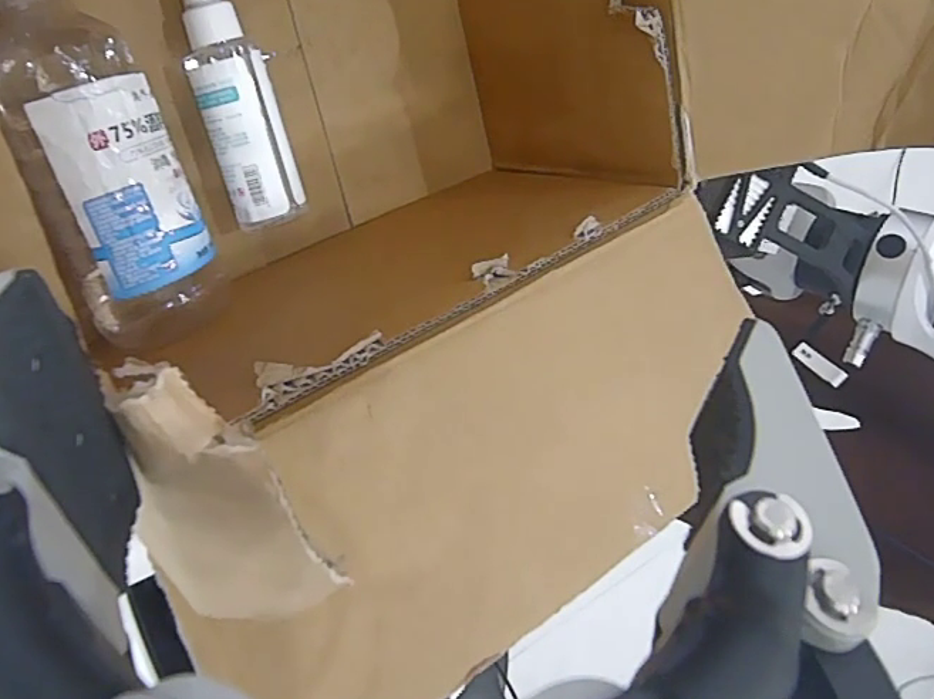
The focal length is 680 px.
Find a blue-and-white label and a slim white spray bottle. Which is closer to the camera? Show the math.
Blue-and-white label: pixel (113, 178), depth ≈ 28.3 cm
Slim white spray bottle: pixel (233, 103), depth ≈ 33.3 cm
Depths: 28.3 < 33.3
Answer: blue-and-white label
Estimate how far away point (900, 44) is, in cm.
29.8
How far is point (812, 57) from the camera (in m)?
0.310
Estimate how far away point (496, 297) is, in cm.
28.5
